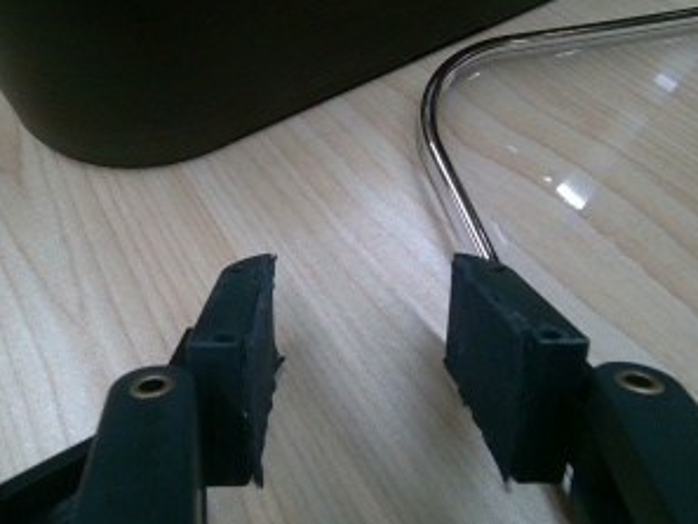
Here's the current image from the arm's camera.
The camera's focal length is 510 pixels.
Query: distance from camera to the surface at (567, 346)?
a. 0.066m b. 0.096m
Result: a
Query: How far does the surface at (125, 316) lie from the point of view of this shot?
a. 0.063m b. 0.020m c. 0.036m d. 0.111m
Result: d
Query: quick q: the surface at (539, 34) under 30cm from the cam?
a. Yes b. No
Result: a
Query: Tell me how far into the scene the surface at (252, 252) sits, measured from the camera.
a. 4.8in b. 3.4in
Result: a
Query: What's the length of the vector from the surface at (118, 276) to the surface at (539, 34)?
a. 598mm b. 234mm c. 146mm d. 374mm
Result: c
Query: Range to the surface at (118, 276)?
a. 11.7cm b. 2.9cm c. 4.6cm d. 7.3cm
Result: a
